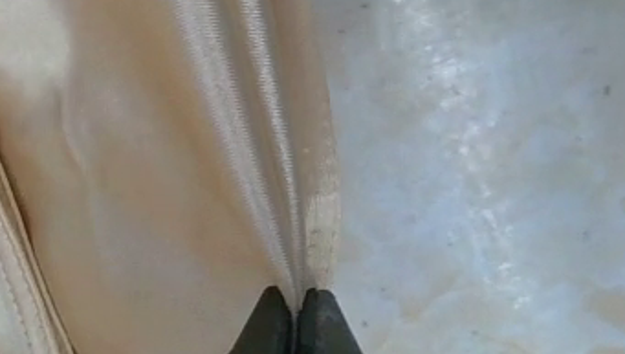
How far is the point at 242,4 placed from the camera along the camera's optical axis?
16.2cm

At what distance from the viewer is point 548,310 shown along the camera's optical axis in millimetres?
225

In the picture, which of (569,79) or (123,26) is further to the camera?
(569,79)

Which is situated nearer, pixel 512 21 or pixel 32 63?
pixel 32 63

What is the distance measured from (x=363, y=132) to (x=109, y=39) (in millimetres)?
69

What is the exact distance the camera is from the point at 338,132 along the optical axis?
0.21 meters

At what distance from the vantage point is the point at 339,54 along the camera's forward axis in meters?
0.20

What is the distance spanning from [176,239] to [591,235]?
0.12m

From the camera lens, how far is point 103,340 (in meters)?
0.20

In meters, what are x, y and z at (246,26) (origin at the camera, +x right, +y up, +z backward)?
(-0.013, 0.030, -0.160)

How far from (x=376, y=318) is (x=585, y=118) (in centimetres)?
7.9

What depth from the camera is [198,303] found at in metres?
0.19

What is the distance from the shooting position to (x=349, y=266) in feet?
0.70

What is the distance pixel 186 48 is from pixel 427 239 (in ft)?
0.27

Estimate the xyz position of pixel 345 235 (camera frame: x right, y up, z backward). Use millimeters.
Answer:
(9, -16, -213)

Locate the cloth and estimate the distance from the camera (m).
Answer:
[22, 98], 0.184 m

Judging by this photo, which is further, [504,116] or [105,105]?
[504,116]

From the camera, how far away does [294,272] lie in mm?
148
